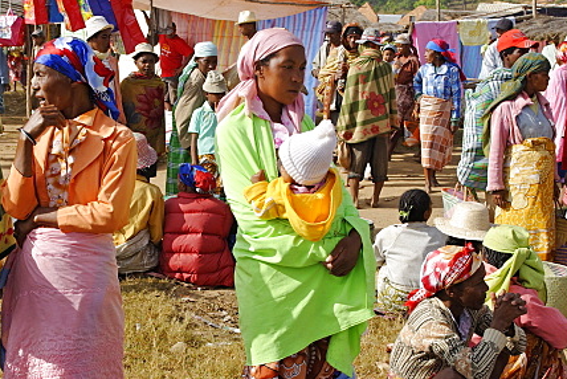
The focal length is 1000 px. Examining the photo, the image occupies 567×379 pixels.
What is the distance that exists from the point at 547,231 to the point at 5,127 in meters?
12.9

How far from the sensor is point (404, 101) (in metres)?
15.0

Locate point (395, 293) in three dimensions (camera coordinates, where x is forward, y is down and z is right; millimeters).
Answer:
(6499, 673, 718)

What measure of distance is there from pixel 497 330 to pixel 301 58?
1.31 m

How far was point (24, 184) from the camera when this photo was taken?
3832mm

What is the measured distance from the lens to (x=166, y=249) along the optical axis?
7.61 meters

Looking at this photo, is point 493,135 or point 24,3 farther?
point 24,3

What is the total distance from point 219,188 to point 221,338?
250 centimetres

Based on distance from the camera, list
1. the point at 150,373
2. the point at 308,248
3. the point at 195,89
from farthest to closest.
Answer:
the point at 195,89 → the point at 150,373 → the point at 308,248

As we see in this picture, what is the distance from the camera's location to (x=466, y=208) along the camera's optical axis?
18.0ft

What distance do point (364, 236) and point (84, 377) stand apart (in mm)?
1205

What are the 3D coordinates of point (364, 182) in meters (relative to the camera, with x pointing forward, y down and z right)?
(12.59, -0.08, 1.00)

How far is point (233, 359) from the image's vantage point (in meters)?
5.88

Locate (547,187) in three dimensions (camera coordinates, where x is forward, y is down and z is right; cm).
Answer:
(738, -1, 189)

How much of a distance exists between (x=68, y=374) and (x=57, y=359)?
0.07m

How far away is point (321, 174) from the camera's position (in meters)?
3.65

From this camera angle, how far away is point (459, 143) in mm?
17851

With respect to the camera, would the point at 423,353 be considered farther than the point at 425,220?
No

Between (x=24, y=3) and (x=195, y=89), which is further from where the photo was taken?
(x=24, y=3)

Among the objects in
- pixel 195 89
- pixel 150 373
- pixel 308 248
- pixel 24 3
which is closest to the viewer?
pixel 308 248

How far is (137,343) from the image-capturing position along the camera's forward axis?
6.05m

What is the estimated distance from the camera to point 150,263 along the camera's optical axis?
7.61 m

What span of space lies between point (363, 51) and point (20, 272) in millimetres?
7883
